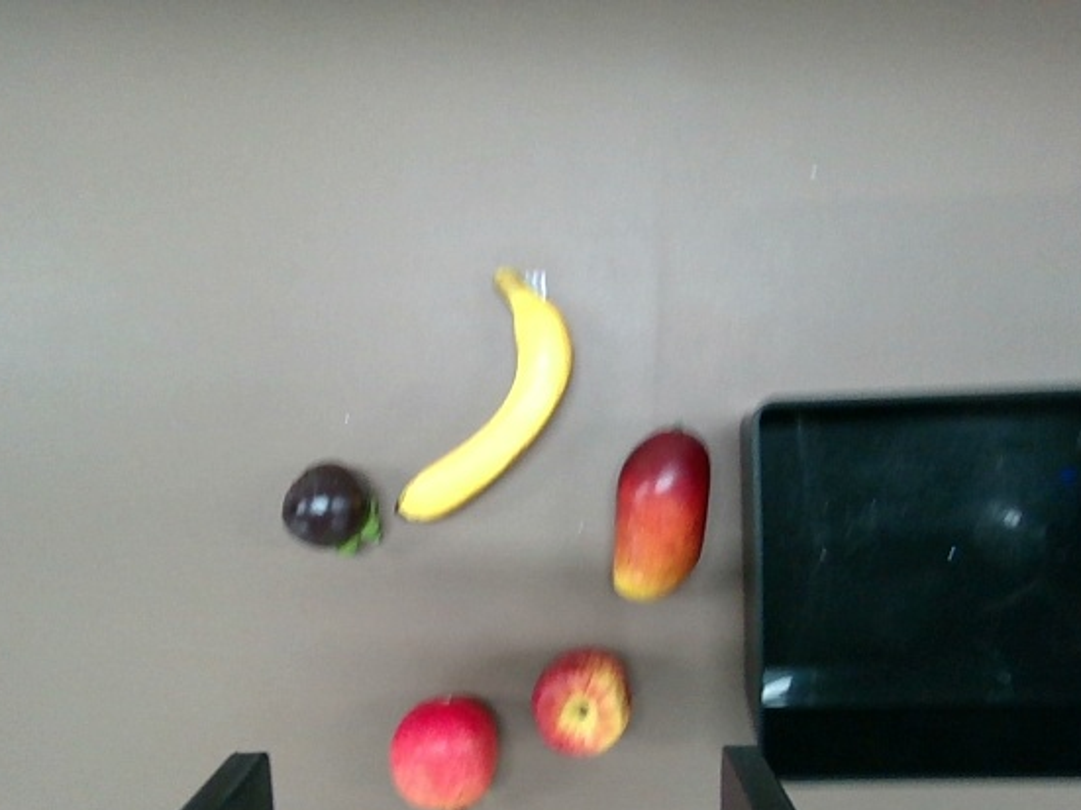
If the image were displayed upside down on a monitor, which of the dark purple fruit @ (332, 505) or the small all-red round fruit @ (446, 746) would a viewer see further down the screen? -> the dark purple fruit
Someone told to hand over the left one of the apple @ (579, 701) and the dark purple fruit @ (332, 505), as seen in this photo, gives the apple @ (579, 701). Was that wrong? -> yes
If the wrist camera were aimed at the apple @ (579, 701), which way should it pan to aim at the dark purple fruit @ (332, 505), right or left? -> left
